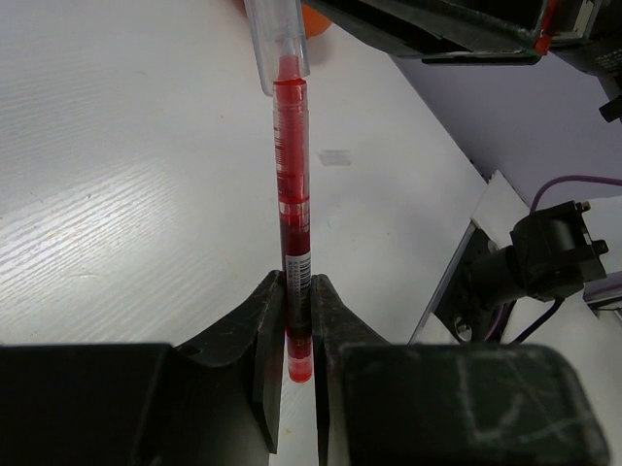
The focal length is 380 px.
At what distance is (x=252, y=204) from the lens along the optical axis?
0.337m

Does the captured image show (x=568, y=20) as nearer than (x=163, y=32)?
Yes

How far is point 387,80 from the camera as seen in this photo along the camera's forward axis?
58.8 cm

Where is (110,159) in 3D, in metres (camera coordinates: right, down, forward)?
(-0.149, -0.058, 0.277)

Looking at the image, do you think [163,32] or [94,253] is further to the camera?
[163,32]

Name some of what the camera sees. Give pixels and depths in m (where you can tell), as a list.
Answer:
- thin red pen [292, 175]: 0.112 m
- clear cap [277, 44]

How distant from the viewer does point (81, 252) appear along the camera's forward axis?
241 millimetres

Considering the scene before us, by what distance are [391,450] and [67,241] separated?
0.873 ft

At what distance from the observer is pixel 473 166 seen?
2.114ft

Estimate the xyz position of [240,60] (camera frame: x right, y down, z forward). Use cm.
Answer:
(-7.9, -19.1, 40.5)

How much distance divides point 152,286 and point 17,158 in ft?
0.384

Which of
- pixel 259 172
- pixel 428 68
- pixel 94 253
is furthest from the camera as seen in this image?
pixel 428 68

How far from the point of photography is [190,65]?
14.22 inches

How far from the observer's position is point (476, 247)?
52.5 cm

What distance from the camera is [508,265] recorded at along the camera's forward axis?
0.427 meters

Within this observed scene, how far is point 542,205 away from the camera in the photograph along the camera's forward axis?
2.238 feet

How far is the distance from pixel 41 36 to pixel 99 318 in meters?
0.221

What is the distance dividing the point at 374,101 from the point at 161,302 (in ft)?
1.351
